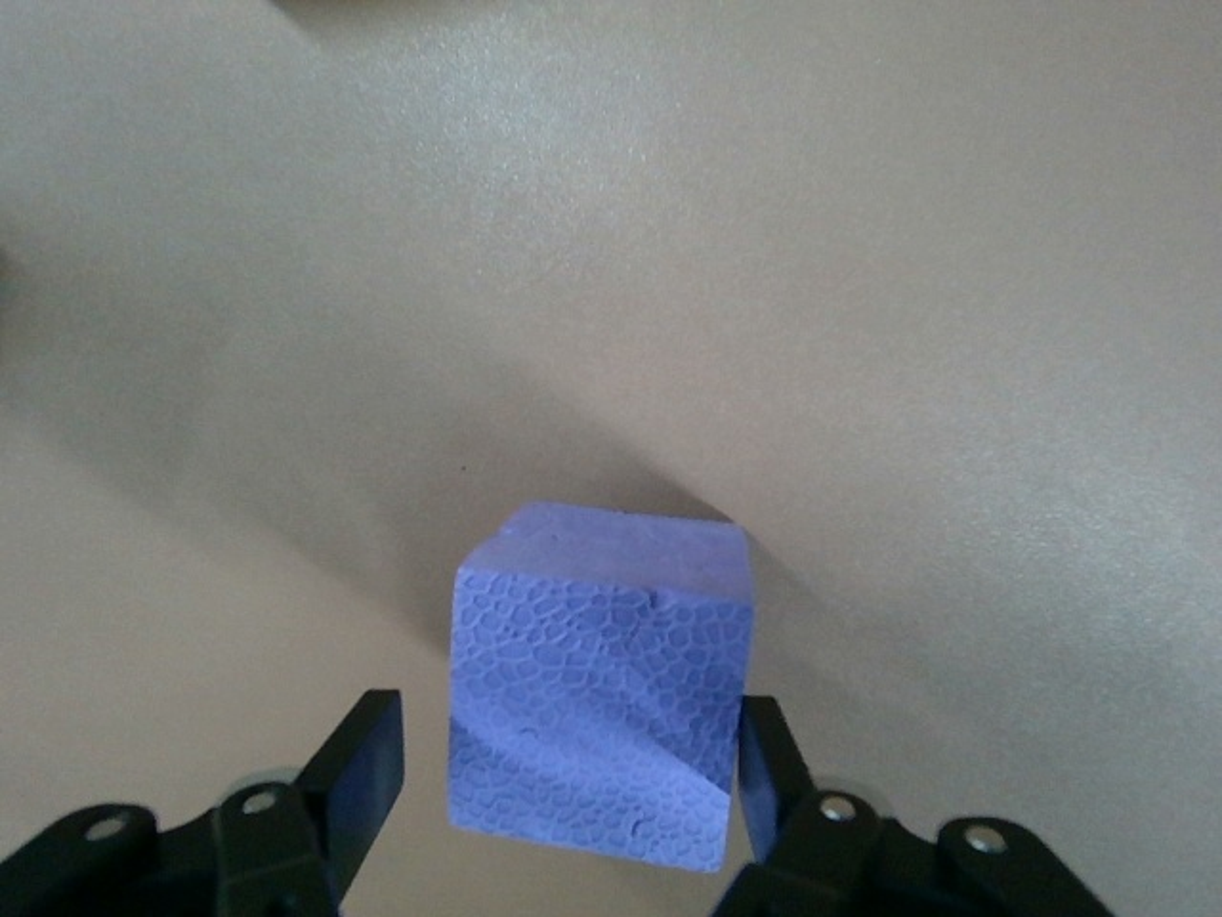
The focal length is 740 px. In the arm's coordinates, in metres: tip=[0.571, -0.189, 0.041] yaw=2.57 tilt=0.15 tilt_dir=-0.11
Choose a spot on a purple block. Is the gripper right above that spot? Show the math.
Purple block: at (596, 682)
Going straight down, the gripper lands at: (570, 746)
Error right in the image ≈ 0.008 m
Error up in the image ≈ 0.022 m
Image right, in the arm's axes = (cos(yaw), sin(yaw)) = (cos(2.57), sin(2.57)) = (-0.841, 0.541)
Image up, in the arm's axes = (-sin(yaw), cos(yaw)) = (-0.541, -0.841)
Move = error right × image right + error up × image up = 0.008 × (-0.841, 0.541) + 0.022 × (-0.541, -0.841) = (-0.019, -0.014) m
Target = tip + move = (0.571, -0.189) + (-0.019, -0.014) = (0.552, -0.203) m
Length of the move = √((-0.019)² + (-0.014)²) = 0.024 m
Lined up (within 0.02 m)? 0.024 ≥ 0.02, so no
